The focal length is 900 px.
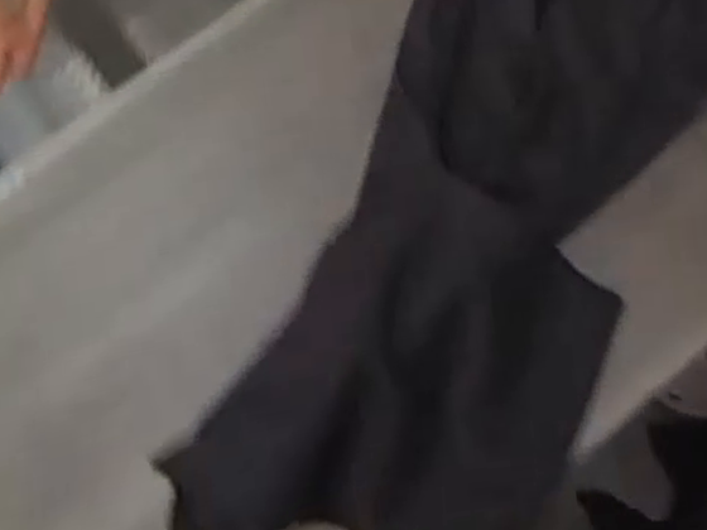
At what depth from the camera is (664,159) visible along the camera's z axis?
59.8cm

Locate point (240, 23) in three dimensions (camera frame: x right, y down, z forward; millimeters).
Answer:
(-83, -182, 686)

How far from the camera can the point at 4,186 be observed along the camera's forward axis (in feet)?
2.213

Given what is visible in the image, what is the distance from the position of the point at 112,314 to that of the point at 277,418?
146 millimetres

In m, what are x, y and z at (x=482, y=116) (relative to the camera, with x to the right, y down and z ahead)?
(0.089, -0.102, 0.611)

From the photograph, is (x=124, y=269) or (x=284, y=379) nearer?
(x=284, y=379)

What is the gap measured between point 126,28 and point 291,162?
1047mm

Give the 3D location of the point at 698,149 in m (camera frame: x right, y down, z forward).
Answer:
(0.239, -0.079, 0.595)

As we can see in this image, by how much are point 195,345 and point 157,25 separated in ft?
3.639

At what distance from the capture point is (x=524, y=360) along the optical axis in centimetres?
58.4

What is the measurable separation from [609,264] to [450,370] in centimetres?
12.8

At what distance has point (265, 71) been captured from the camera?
682mm

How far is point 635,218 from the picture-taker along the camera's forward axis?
59.8cm

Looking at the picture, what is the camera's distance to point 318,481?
0.575m

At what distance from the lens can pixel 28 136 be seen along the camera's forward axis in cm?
153.4

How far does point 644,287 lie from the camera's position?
58.7 cm

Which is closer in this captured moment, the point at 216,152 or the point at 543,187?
the point at 543,187

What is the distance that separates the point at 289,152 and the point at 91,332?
17.9 cm

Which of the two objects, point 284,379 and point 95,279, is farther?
point 95,279

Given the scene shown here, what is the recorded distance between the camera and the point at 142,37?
161.4cm

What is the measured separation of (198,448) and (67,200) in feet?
0.669
